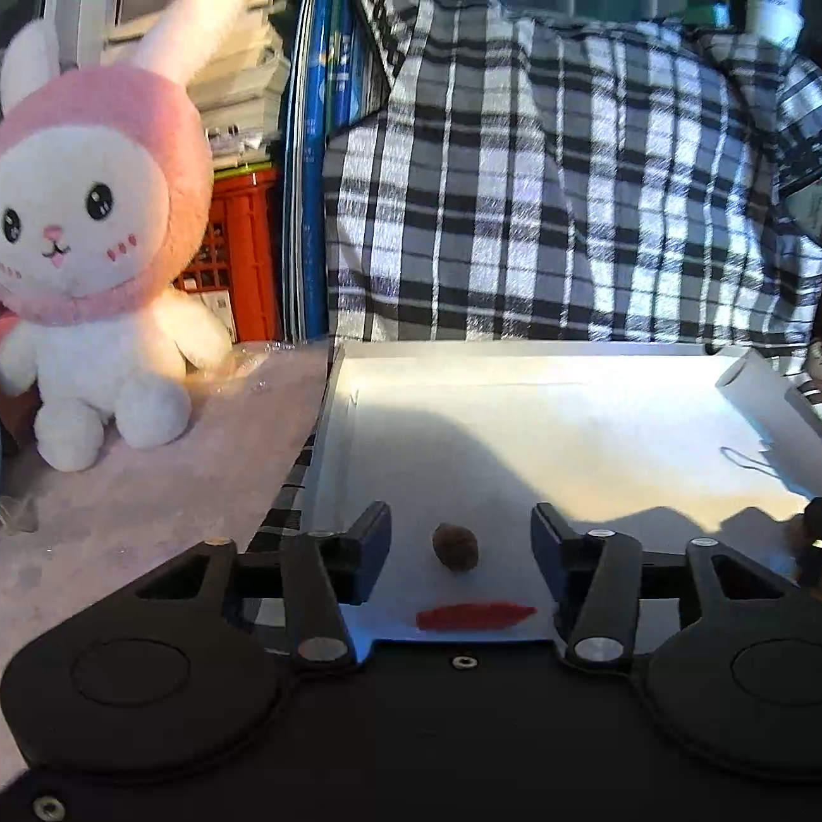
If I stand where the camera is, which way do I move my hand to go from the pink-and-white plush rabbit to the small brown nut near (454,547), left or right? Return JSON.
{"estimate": "right"}
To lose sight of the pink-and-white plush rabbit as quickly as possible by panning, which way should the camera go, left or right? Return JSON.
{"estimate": "right"}
